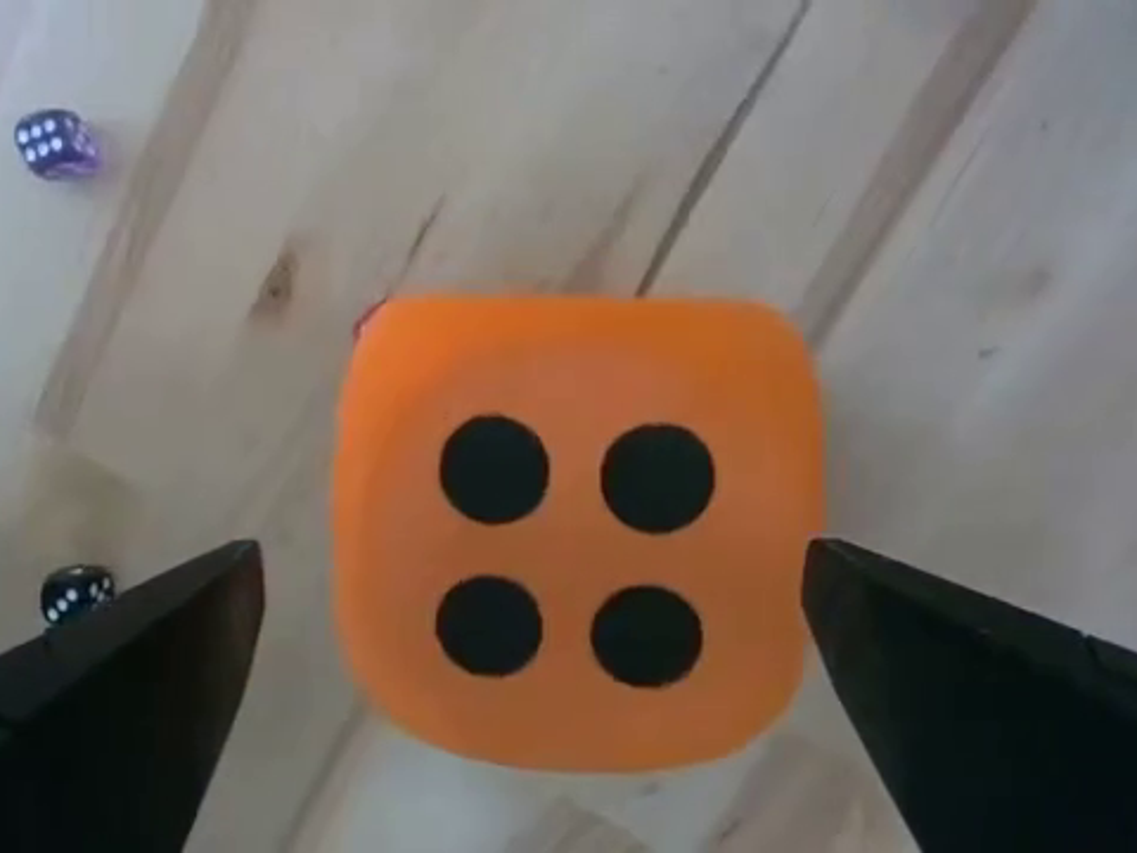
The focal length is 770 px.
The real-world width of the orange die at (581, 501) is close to 7.5cm.
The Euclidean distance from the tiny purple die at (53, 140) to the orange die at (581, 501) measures 16.1cm.
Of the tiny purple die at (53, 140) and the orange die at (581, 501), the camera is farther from the tiny purple die.
